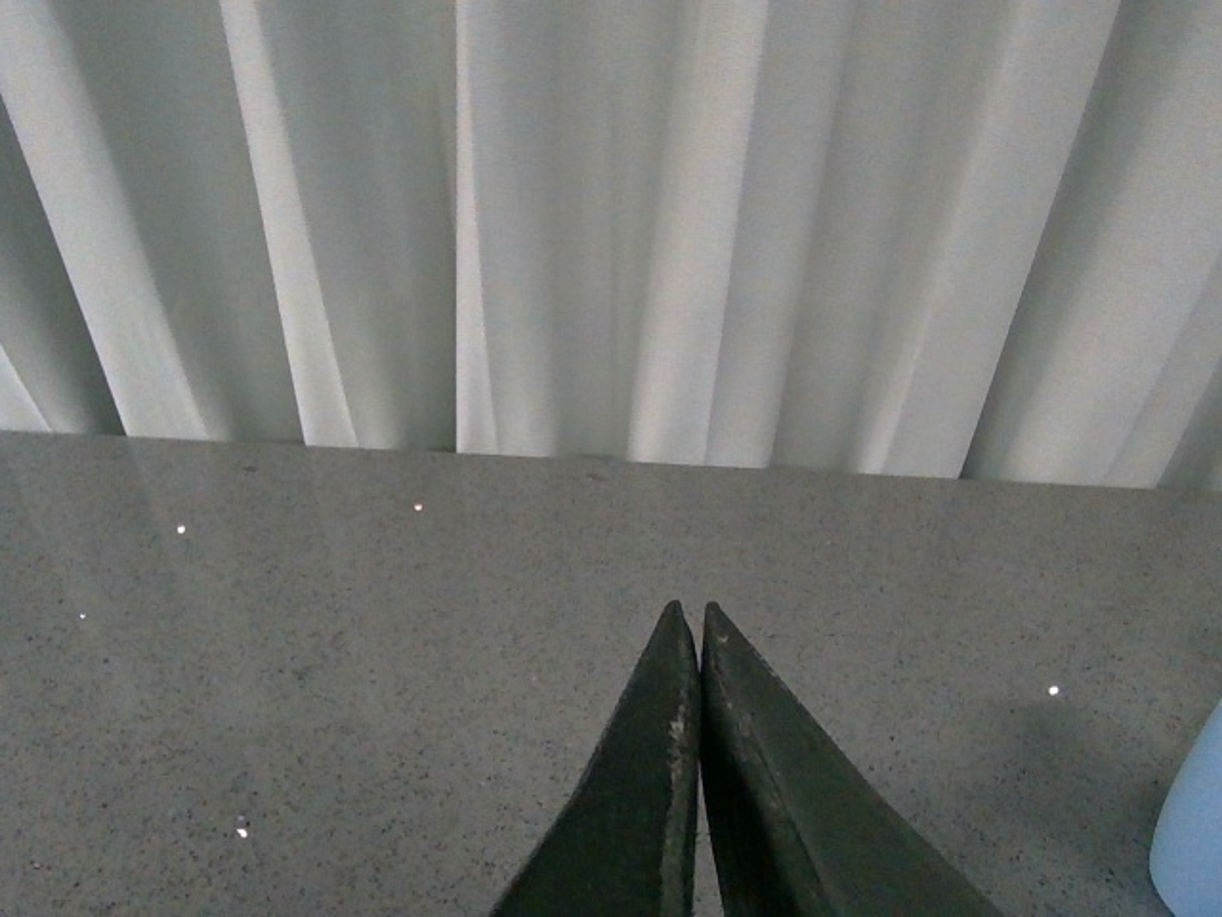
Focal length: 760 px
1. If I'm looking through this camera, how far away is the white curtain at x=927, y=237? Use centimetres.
54.9 cm.
